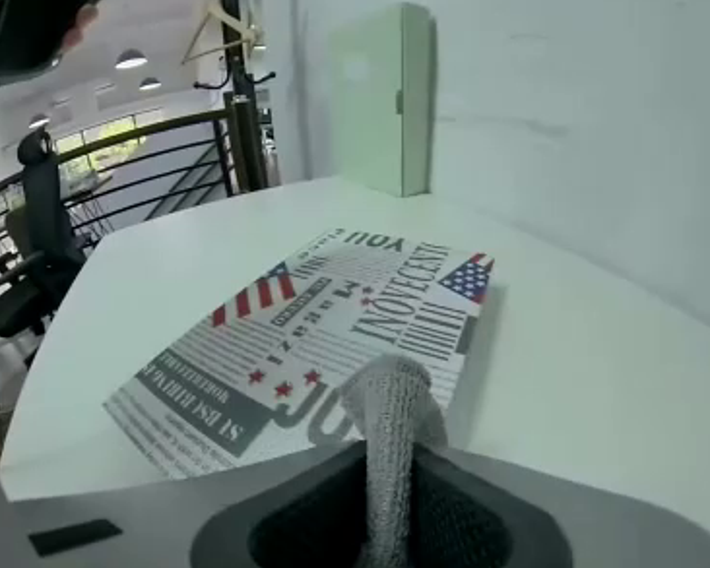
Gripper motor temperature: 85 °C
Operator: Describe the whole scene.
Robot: A white table stands against a pale wall, with a flat printed box lying on it and a pale green box file standing upright at the back. In the foreground a gripper holds a grey knitted item. To the left are a black office chair, a dark railing and a bright room with hanging lamps.
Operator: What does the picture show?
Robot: A gripper holds a grey knitted item over a white table, in front of a flat box printed with text, stars and American flag designs.
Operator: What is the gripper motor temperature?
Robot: 85 °C
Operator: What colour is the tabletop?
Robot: The tabletop is white.
Operator: Is pixel [334, 435] less than 20cm from the camera? Return a boolean.
Robot: True
